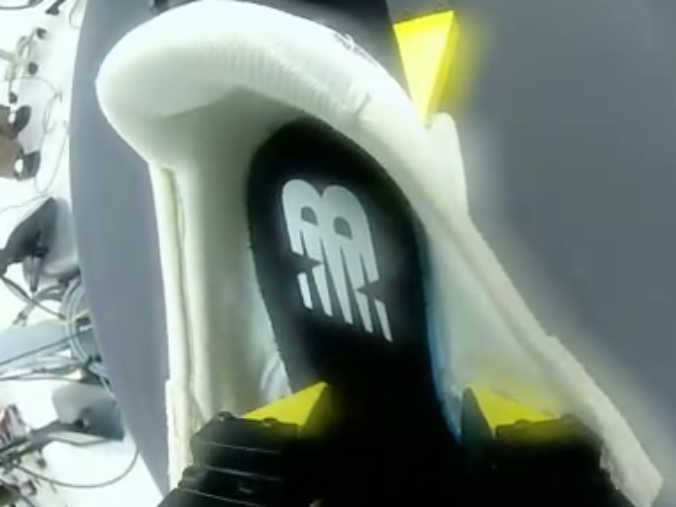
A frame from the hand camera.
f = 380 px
- Range to the spot at column 573, row 6?
1: 21.7 centimeters
2: 12.7 centimeters
3: 37.2 centimeters
- 2
- Compute the norm of the vector from the spot at column 573, row 6 to the spot at column 518, row 11.
1: 10.1 centimeters
2: 3.1 centimeters
3: 5.6 centimeters
4: 1.8 centimeters
- 2
- distance the spot at column 639, row 319 and the spot at column 527, row 137
1: 10.1 centimeters
2: 15.2 centimeters
3: 34.5 centimeters
4: 22.9 centimeters
- 1
- How far is the spot at column 636, row 78 located from the spot at column 575, row 270?
1: 5.5 centimeters
2: 10.2 centimeters
3: 18.7 centimeters
- 2
- What depth would a depth sensor at the camera report for the spot at column 636, row 78?
1: 6.7 centimeters
2: 3.7 centimeters
3: 22.1 centimeters
4: 12.2 centimeters
- 4
- Looking at this photo, what's the depth of the spot at column 639, row 319?
1: 4.2 centimeters
2: 7.3 centimeters
3: 22.8 centimeters
4: 12.9 centimeters
- 4
- What's the depth of the spot at column 527, row 137 in this frame?
1: 30.3 centimeters
2: 6.4 centimeters
3: 2.9 centimeters
4: 13.9 centimeters
- 4
